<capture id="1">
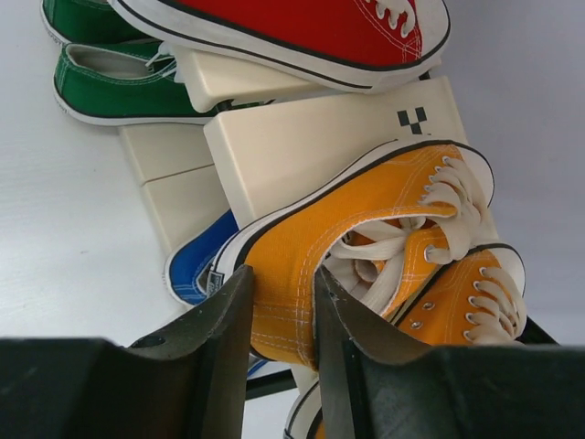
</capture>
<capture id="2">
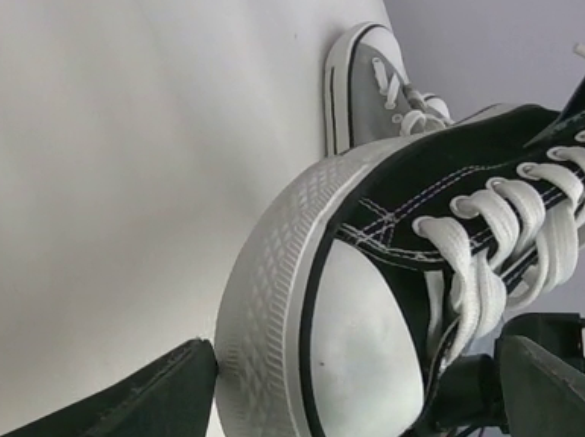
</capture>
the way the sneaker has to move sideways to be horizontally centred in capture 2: left.
